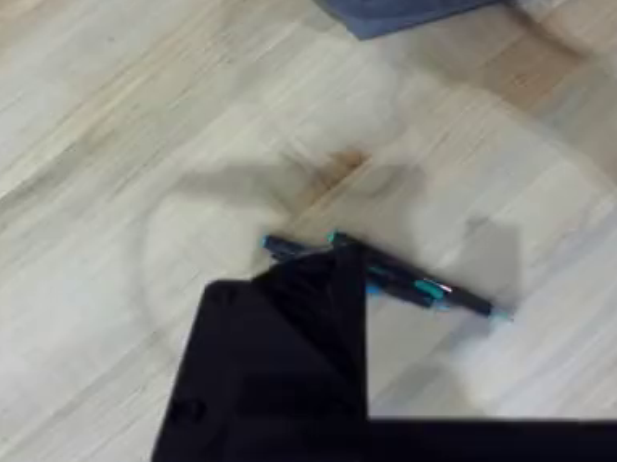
The spot at column 207, row 132 lies at roughly 17 inches from the camera.
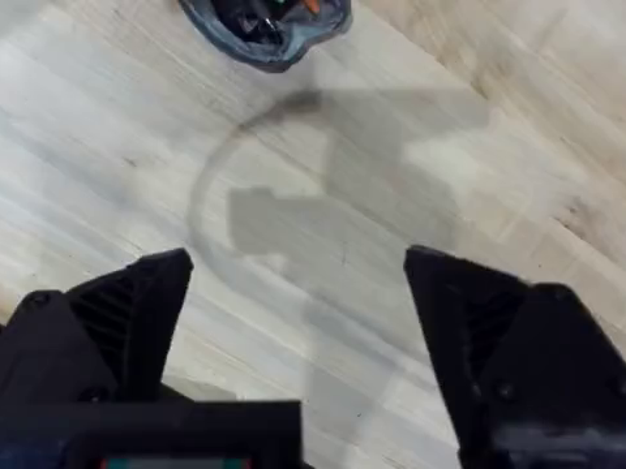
The spot at column 309, row 384 lies at roughly 18 inches from the camera.
